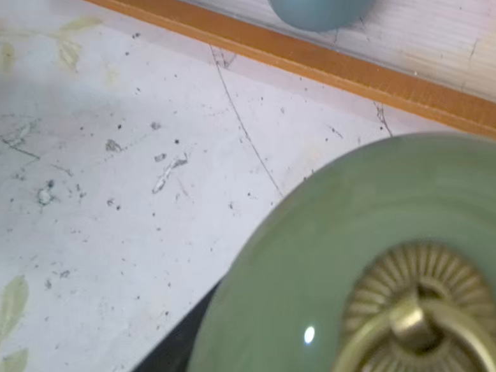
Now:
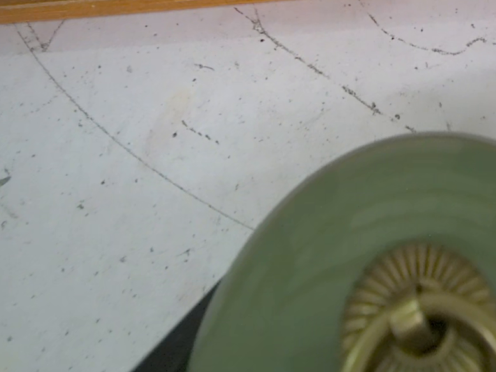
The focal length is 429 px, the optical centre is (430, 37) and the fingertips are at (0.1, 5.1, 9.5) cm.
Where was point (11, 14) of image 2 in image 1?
[218, 41]
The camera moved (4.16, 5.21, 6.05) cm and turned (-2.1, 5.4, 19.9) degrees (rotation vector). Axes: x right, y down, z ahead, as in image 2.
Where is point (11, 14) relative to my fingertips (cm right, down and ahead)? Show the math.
Match in image 1: (218, 41)
Lens distortion: small
Corrected for the turn = (218, 41) rotated by (2.1, -5.4, -19.9) degrees = (179, 108)
Disparity in x = 179 - 11 = 168 px
Pixels from centre = 179 - 430 = -251 px
Depth = (focal length × move right - pixels from centre × move ahead) / disparity = (429 × 4.16 - (-251) × 6.05) / 168 = (1784.64 - (-1518.55)) / 168 = 3303.19 / 168 = 19.7 cm
Right of the camera = (x - centre x) × depth / focal length = (11 - 430) × 19.7 / 429 = -19.2 cm
Down from the camera = (y - centre y) × depth / focal length = (14 - 37) × 19.7 / 429 = -1.1 cm
Offset = (right, down, depth) - fingertips = (-19.2, -1.1, 19.7) - (0.1, 5.1, 9.5) = (-19.3, -6.2, 10.2) cm
Would the fingertips close on that exact spot? no
